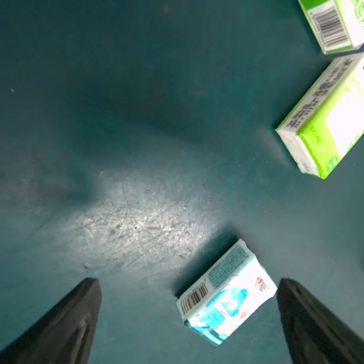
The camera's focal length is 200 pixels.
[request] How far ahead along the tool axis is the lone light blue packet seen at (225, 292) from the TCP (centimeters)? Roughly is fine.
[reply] 4
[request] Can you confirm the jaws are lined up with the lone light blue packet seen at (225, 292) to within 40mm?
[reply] no
